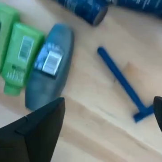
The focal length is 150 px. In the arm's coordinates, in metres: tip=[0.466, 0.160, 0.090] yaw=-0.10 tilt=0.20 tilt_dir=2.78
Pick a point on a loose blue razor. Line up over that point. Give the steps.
Loose blue razor: pixel (126, 85)
Where the gripper would land: (119, 76)
Gap right in the image ≈ 0.009 m
Gap up in the image ≈ -0.012 m
Image right, in the arm's axes = (cos(yaw), sin(yaw)) = (cos(-0.10), sin(-0.10)) = (0.995, -0.100)
Image up, in the arm's axes = (-sin(yaw), cos(yaw)) = (0.100, 0.995)
Move = gap right × image right + gap up × image up = 0.009 × (0.995, -0.100) + (-0.012) × (0.100, 0.995) = (0.008, -0.013) m
Goal = tip + move = (0.466, 0.160) + (0.008, -0.013) = (0.474, 0.147) m
Distance to move = √(0.008² + (-0.013)²) = 0.015 m
Lined up before the move (within 0.02 m)? 0.015 < 0.02, so yes
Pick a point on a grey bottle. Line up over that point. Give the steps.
Grey bottle: pixel (47, 65)
Where the gripper would land: (119, 76)
Gap right in the image ≈ -0.086 m
Gap up in the image ≈ 0.015 m
Image right, in the arm's axes = (cos(yaw), sin(yaw)) = (cos(-0.10), sin(-0.10)) = (0.995, -0.100)
Image up, in the arm's axes = (-sin(yaw), cos(yaw)) = (0.100, 0.995)
Move = gap right × image right + gap up × image up = -0.086 × (0.995, -0.100) + 0.015 × (0.100, 0.995) = (-0.084, 0.024) m
Goal = tip + move = (0.466, 0.160) + (-0.084, 0.024) = (0.382, 0.184) m
Distance to move = √((-0.084)² + 0.024²) = 0.087 m
Lined up before the move (within 0.02 m)? 0.087 ≥ 0.02, so no
